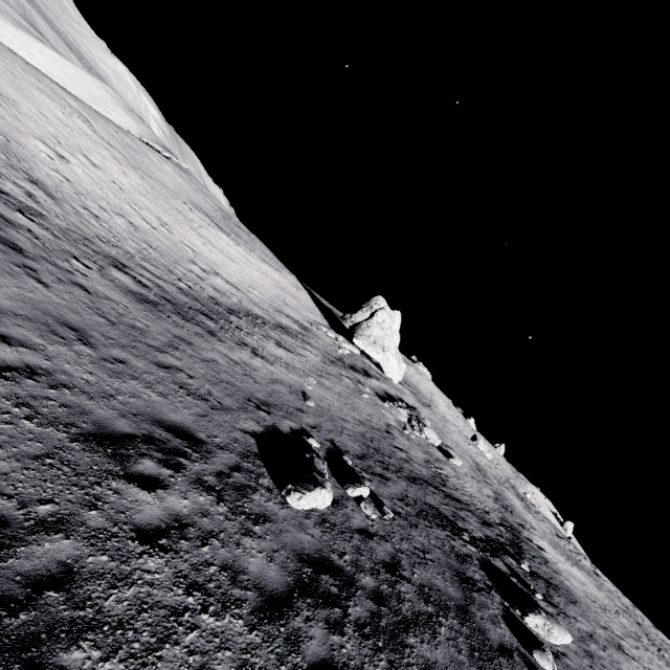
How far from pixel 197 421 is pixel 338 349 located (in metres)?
20.2

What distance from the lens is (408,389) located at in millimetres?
36781

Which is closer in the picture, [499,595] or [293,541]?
[293,541]

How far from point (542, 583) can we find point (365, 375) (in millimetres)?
16082

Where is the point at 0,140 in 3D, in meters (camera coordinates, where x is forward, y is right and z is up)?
(15.49, -15.47, 8.98)

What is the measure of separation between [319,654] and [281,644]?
734mm

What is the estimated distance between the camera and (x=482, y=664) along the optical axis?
24.0 feet

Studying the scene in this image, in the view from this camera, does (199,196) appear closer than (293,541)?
No

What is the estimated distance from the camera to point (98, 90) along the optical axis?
71375 millimetres

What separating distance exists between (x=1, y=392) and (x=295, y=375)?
1236 centimetres

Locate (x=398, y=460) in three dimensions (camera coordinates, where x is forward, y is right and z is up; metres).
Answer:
(15.77, 2.98, -5.89)

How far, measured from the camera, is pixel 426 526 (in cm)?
1173

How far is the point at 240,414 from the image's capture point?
10.6m

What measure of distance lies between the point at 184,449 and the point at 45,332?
14.0 feet

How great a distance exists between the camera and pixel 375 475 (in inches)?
504

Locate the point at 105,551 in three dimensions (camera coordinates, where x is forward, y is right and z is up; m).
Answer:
(4.55, -3.12, -2.94)

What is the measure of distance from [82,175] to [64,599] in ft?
76.0

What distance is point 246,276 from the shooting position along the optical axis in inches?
1109

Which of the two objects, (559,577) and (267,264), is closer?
(559,577)

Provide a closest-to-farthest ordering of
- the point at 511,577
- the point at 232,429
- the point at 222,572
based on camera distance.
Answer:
the point at 222,572
the point at 232,429
the point at 511,577

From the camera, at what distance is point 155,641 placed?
405cm

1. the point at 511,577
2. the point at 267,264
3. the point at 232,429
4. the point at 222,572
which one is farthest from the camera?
the point at 267,264

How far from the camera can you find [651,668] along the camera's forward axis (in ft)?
45.0
